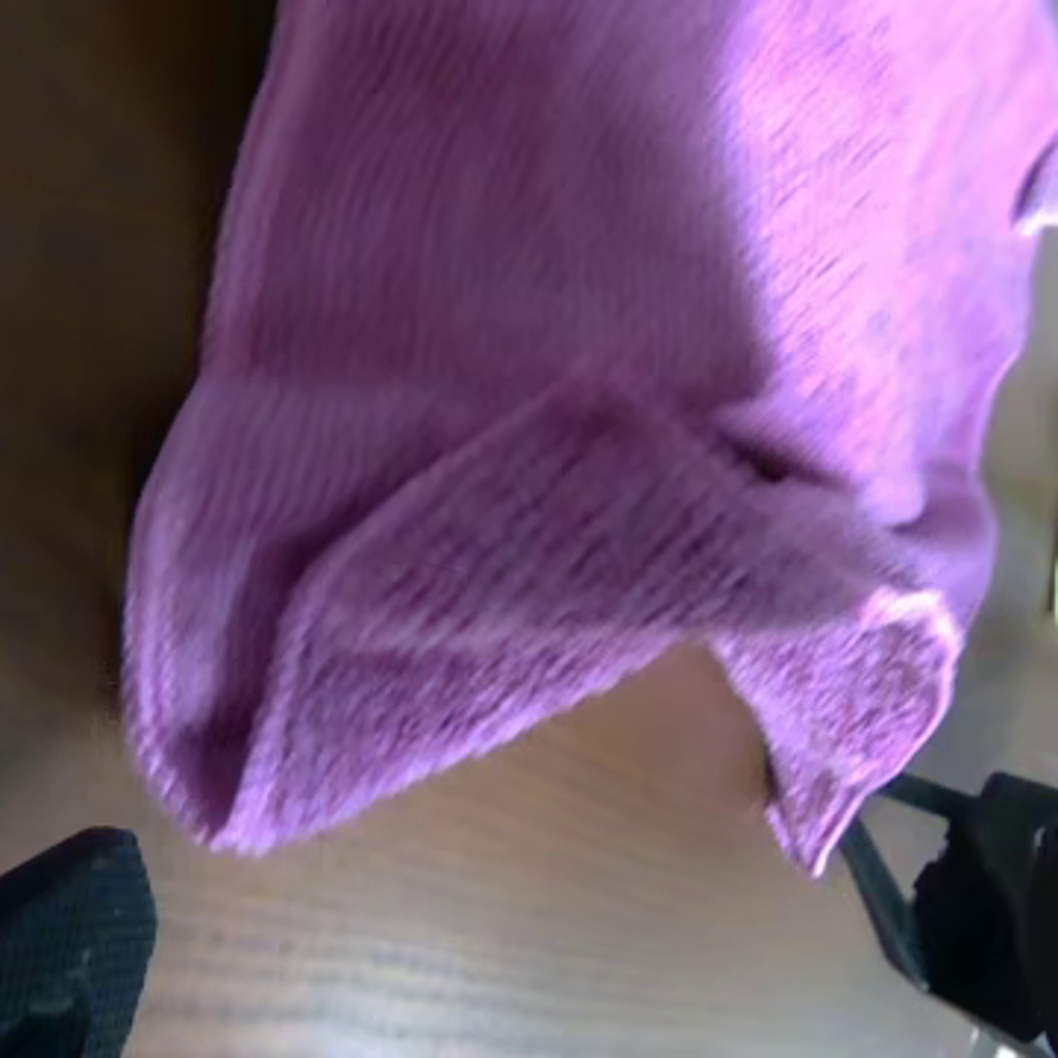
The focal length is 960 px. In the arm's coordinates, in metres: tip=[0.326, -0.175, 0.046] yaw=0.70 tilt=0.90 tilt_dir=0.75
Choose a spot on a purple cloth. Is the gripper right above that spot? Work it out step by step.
Purple cloth: pixel (415, 562)
Where the gripper would land: (353, 747)
Gap right in the image ≈ 0.007 m
Gap up in the image ≈ 0.023 m
Image right, in the arm's axes = (cos(yaw), sin(yaw)) = (cos(0.70), sin(0.70)) = (0.765, 0.644)
Image up, in the arm's axes = (-sin(yaw), cos(yaw)) = (-0.644, 0.765)
Move = gap right · image right + gap up · image up = 0.007 · (0.765, 0.644) + 0.023 · (-0.644, 0.765) = (-0.009, 0.022) m
Goal = tip + move = (0.326, -0.175) + (-0.009, 0.022) = (0.317, -0.153) m
Length of the move = √((-0.009)² + 0.022²) = 0.024 m
Lined up (within 0.02 m)? 0.024 ≥ 0.02, so no
